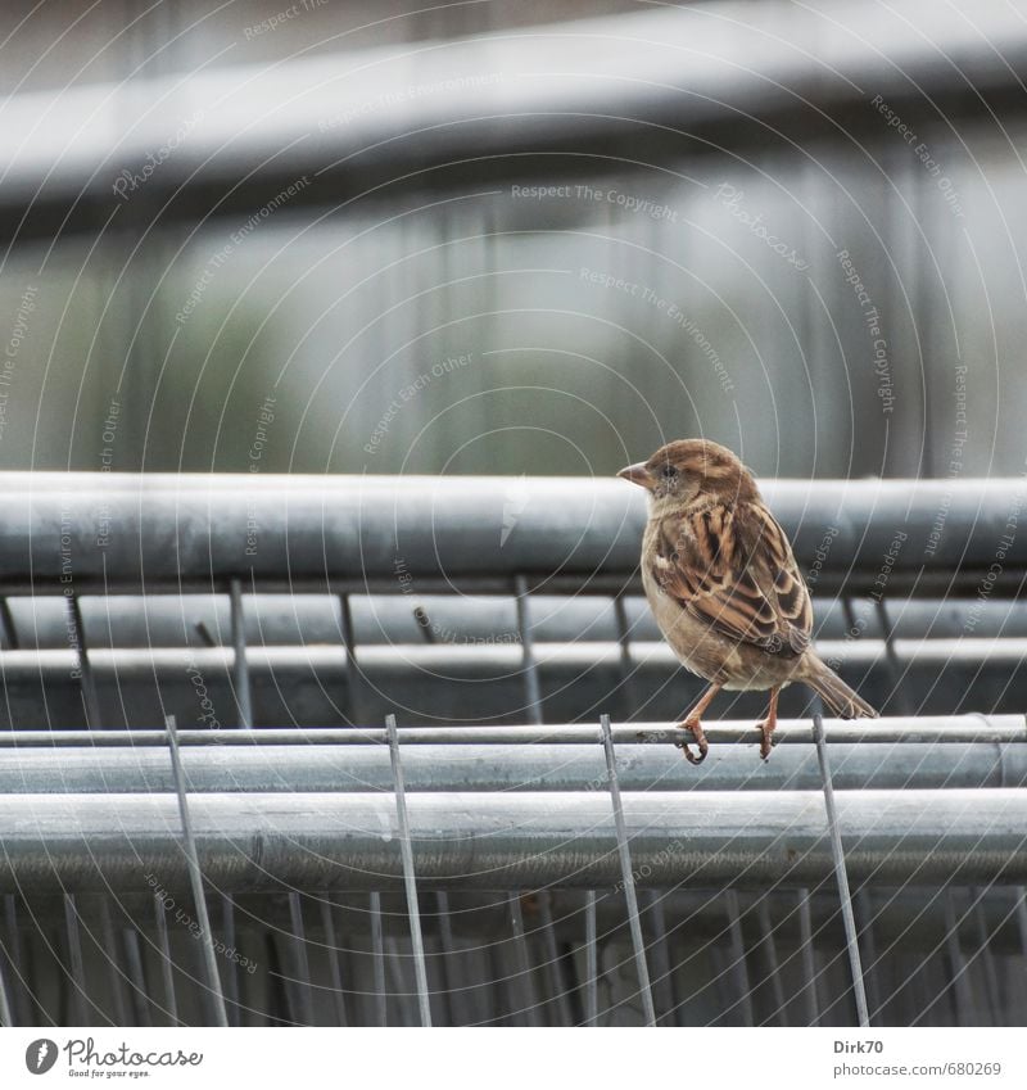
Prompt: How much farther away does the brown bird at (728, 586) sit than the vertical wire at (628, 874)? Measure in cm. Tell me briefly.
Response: Roughly 12.9 cm farther from the camera.

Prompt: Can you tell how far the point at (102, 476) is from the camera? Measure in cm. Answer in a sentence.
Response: The camera is 77.9 cm from the point at (102, 476).

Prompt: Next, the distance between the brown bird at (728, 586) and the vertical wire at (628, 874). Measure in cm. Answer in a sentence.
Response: I get 16.7 cm.

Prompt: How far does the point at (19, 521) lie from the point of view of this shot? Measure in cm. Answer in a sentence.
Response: The point at (19, 521) sits about 76.4 cm away.

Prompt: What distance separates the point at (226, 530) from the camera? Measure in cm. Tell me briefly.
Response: About 78.1 cm.

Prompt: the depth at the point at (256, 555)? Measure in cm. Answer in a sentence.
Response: It's about 78.7 cm away.

